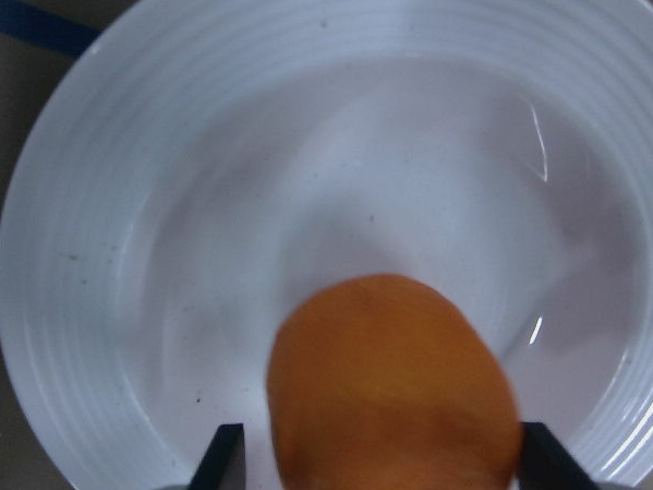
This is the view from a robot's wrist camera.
Input: Checking alignment with the plate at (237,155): does the arm go left or right?
Output: left
Input: Estimate depth: the plate. Use cm. Leave out the unit.
Output: 14.1
